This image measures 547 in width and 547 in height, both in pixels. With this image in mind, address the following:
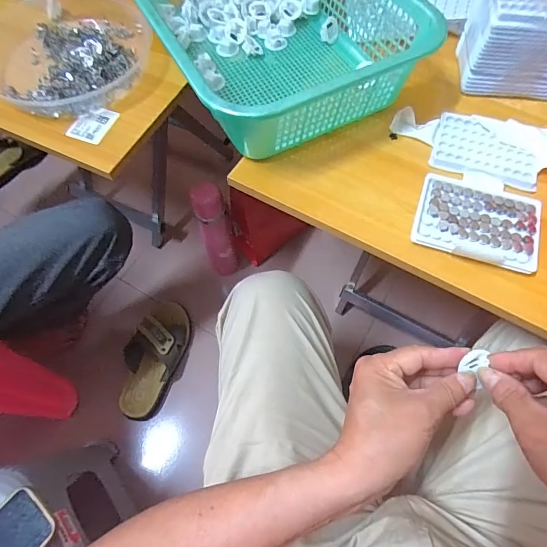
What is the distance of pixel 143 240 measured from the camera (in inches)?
40.21

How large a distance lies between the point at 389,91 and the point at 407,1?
100 millimetres

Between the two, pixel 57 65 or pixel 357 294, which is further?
pixel 357 294

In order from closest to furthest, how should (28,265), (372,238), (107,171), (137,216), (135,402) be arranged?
1. (372,238)
2. (107,171)
3. (28,265)
4. (135,402)
5. (137,216)

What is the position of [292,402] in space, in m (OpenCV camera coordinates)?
(0.021, 0.141, 0.409)

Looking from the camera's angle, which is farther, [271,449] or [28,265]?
[28,265]

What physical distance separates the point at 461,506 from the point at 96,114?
662 millimetres

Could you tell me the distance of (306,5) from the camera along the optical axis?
0.601m

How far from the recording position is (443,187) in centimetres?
44.5

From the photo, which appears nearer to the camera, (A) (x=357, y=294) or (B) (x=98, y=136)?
(B) (x=98, y=136)

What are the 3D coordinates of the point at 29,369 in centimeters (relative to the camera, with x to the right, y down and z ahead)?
(-47.6, 18.9, 75.4)

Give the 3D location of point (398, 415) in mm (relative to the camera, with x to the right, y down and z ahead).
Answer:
(90, 102, 267)

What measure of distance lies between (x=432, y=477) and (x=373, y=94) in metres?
0.472

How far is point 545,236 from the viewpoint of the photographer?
431 millimetres

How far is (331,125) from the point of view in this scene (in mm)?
486

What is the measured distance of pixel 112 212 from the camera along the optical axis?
0.608m

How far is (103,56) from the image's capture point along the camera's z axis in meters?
0.569

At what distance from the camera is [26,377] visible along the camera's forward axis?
75.4cm

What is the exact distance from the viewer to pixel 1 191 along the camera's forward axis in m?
1.120

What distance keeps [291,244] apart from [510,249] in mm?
629

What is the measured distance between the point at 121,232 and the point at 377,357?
48.7 cm

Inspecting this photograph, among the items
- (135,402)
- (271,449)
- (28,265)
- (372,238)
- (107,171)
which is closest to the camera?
(271,449)

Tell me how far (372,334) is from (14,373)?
744mm
